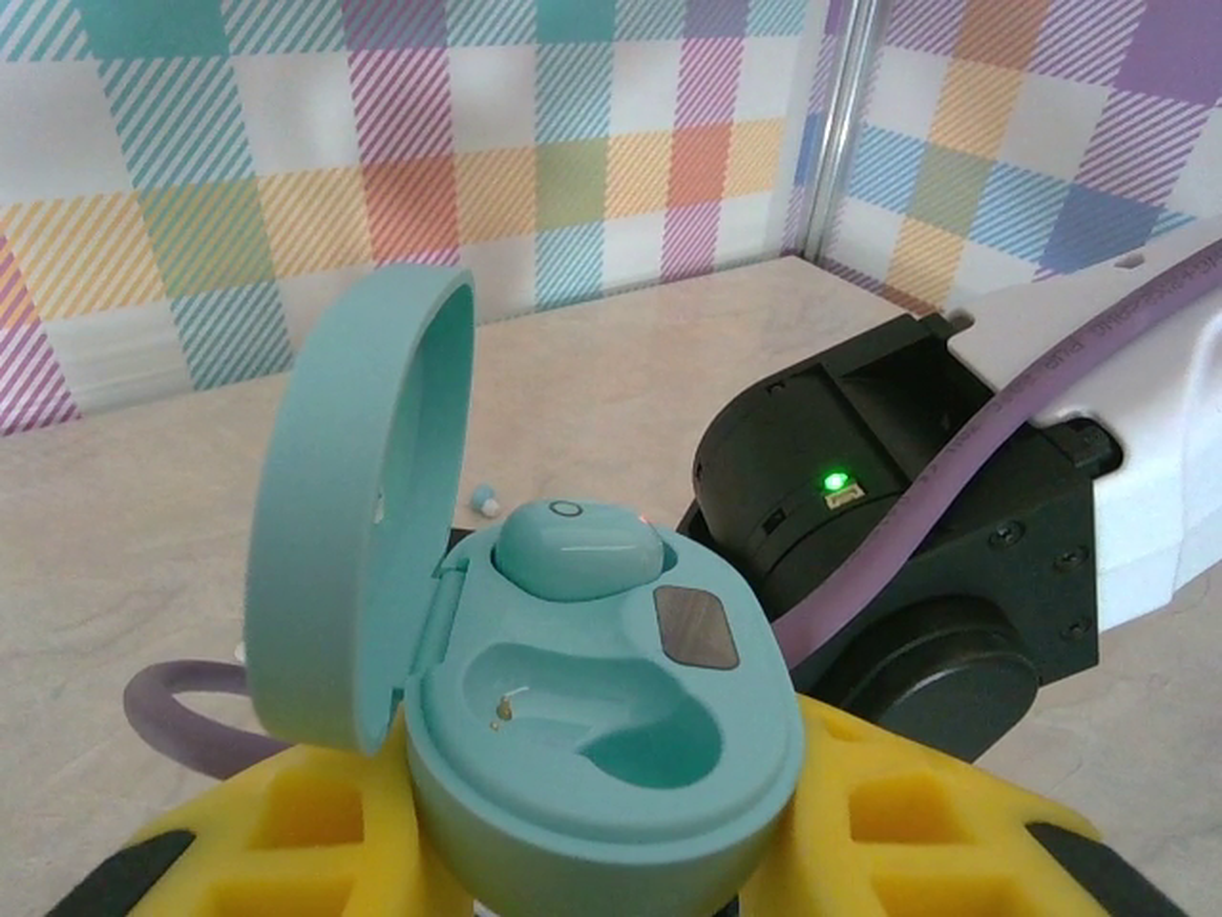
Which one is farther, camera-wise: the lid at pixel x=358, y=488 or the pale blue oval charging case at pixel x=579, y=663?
The pale blue oval charging case
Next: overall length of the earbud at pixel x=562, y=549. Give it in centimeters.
2.1 centimeters
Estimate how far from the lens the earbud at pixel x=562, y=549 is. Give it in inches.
3.4 inches
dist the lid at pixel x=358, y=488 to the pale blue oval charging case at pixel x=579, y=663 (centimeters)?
3.8 centimeters
